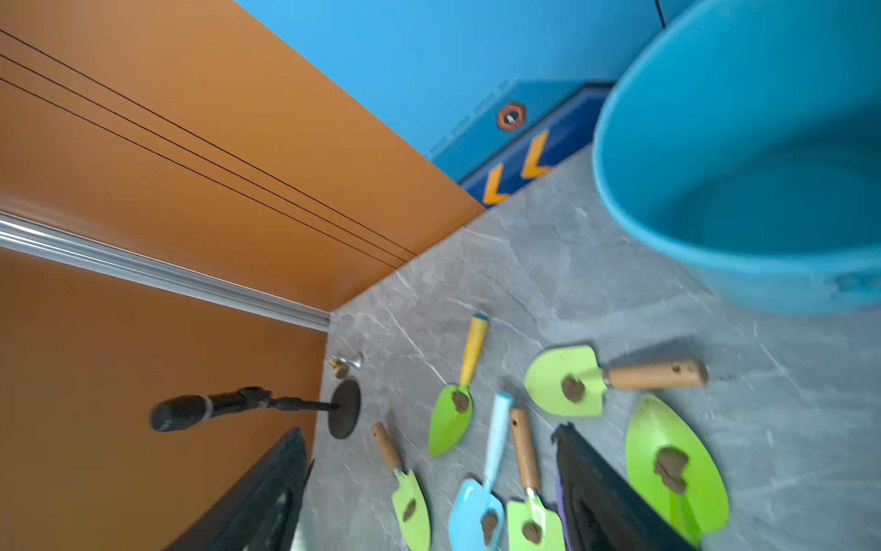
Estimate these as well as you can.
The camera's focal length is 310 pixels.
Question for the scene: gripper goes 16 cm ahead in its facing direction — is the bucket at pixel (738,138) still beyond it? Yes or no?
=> yes
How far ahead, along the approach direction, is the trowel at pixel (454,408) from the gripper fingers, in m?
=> 0.278 m
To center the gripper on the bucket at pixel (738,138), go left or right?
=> right
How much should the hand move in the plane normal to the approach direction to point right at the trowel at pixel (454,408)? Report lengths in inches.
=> 1.3 in to the right and 12.1 in down
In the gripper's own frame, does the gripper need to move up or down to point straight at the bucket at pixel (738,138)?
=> up
